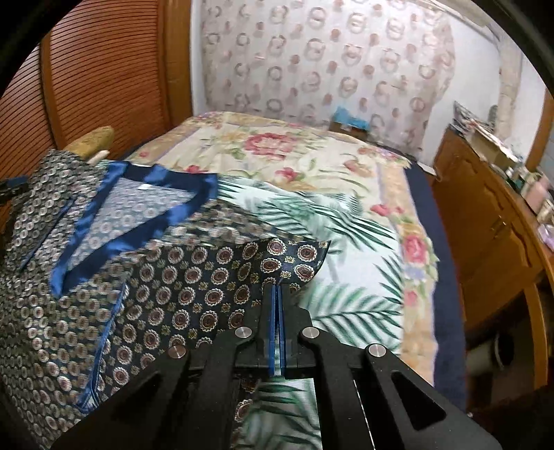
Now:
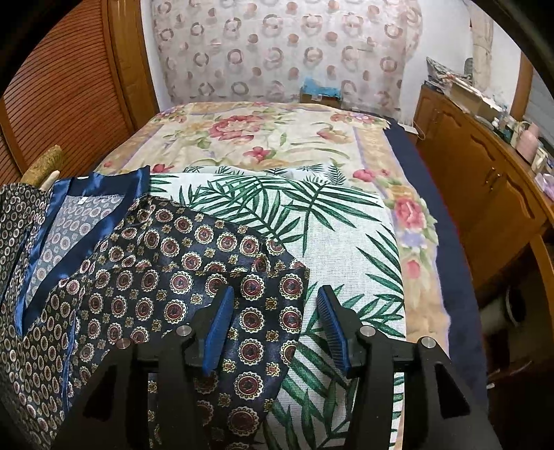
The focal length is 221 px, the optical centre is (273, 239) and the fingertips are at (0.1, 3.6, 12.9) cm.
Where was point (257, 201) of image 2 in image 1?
[308, 221]
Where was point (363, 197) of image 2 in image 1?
[380, 228]
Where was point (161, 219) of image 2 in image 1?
[237, 221]
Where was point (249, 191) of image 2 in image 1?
[301, 211]
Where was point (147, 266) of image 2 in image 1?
[226, 256]
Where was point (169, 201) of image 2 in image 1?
[239, 207]
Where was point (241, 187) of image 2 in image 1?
[297, 207]
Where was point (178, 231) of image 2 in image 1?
[251, 234]
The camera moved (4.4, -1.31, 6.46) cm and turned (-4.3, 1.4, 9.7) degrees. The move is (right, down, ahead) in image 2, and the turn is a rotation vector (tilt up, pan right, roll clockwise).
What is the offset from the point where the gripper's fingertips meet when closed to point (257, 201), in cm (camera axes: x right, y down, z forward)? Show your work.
Match in image 1: (308, 221)
Lens distortion: small
Without the rotation = (308, 221) rotated by (4.3, -1.4, -9.7) degrees = (298, 199)
Disparity in x = 298 - 257 = 41 px
Pixels from centre = 298 - 273 = 25 px
Depth = (focal length · move right - pixels from centre · move ahead) / disparity = (221 · 4.4 - 25 · 6.46) / 41 = (972.4 - 161.5) / 41 = 810.9 / 41 = 19.8 cm
Right of the camera = (x - centre x) · depth / focal length = (257 - 273) · 19.8 / 221 = -1.4 cm
Down from the camera = (y - centre y) · depth / focal length = (201 - 239) · 19.8 / 221 = -3.4 cm
Offset = (right, down, depth) - fingertips = (-1.4, -3.4, 19.8) - (0.1, 3.6, 12.9) = (-1.5, -7.0, 6.9) cm
Between the fingers? no
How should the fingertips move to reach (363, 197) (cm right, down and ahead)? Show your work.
Match in image 1: (380, 228)
Lens distortion: too large to triangulate
Depth by eye ≈ 20.2 cm
Right of the camera ≈ 8.9 cm
Down from the camera ≈ -4.1 cm
Offset = (right, down, depth) - fingertips = (8.9, -4.1, 20.2) - (0.1, 3.6, 12.9) = (8.8, -7.7, 7.3) cm
Between the fingers? no
